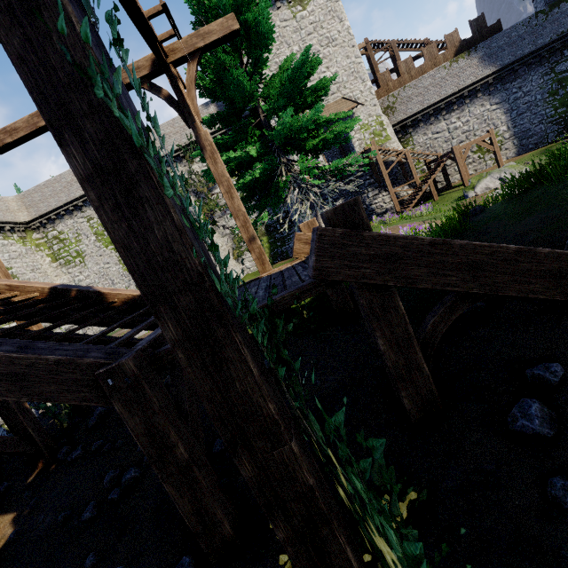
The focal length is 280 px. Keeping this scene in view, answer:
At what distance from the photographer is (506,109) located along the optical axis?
82.6 ft

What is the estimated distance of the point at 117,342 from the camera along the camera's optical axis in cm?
378

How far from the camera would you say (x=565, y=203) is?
4.10m

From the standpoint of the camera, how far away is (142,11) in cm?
495

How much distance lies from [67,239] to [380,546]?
1402 inches

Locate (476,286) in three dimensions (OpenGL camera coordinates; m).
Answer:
(1.96, -0.02, -2.89)

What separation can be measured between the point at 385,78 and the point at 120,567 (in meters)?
34.3

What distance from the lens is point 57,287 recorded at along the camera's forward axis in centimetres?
574

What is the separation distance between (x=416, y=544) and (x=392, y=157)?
2852 cm

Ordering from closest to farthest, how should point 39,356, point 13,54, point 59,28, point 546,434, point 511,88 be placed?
1. point 59,28
2. point 13,54
3. point 546,434
4. point 39,356
5. point 511,88

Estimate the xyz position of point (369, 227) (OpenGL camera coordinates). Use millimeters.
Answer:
(848, 558, -2811)

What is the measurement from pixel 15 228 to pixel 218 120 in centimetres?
2830

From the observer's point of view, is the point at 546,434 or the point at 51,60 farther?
the point at 546,434

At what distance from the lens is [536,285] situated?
115 inches

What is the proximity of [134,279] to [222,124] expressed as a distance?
33.7 feet

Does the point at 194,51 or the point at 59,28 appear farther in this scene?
the point at 194,51

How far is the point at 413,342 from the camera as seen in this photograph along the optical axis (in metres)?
3.02

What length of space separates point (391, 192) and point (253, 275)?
14694 mm

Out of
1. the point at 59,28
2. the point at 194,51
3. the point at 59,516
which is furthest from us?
the point at 194,51

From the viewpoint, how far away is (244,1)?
844 centimetres

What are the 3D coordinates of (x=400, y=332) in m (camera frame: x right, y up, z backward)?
(1.23, -0.51, -3.00)

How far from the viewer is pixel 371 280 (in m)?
2.85

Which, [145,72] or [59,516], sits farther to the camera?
[145,72]
